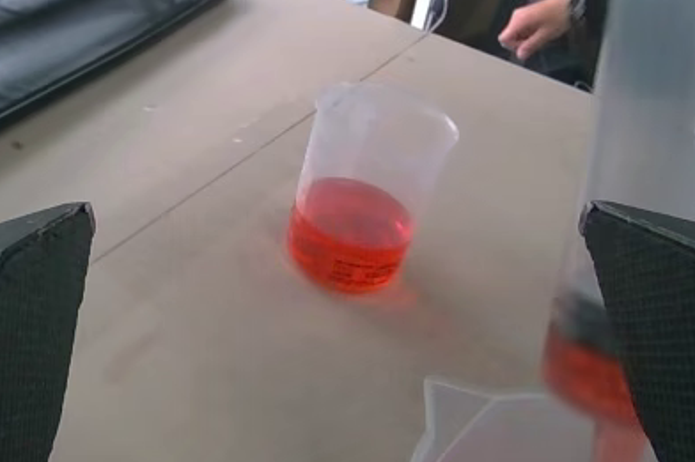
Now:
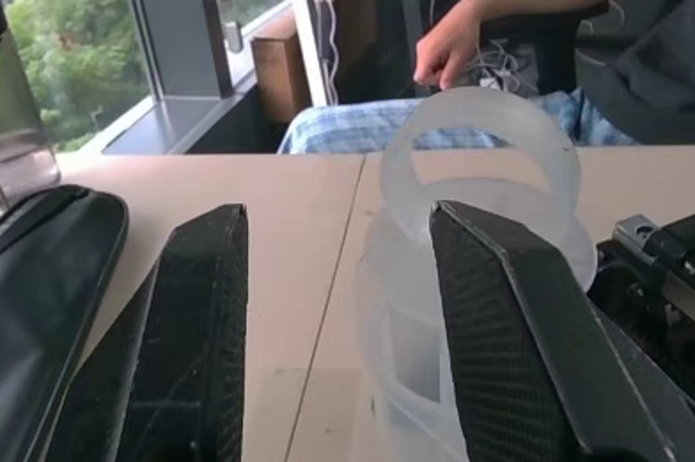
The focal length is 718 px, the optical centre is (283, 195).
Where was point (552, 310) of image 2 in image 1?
on the gripper
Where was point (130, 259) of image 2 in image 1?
[226, 9]
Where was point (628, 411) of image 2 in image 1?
on the gripper
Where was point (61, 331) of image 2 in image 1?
[164, 8]
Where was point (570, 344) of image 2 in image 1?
on the gripper
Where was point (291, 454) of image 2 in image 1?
[288, 126]
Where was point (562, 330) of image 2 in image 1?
on the gripper
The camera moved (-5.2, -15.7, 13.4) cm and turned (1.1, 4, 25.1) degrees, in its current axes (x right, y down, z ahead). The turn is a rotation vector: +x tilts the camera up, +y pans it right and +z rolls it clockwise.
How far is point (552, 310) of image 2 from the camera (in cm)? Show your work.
In image 1: it moves with the camera, so can't triangulate
Estimated depth: about 6.9 cm
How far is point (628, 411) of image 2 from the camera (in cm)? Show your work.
In image 1: it moves with the camera, so can't triangulate
Estimated depth: about 6.0 cm
